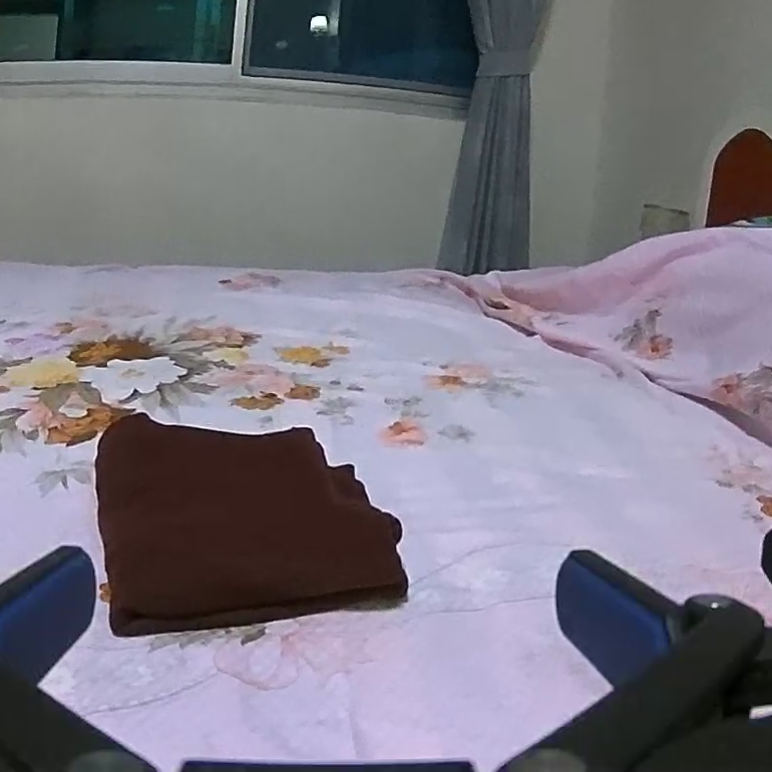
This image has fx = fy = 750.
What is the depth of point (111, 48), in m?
2.047
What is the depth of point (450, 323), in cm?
123.1
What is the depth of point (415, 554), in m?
0.546
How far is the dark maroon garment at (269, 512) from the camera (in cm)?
60.5
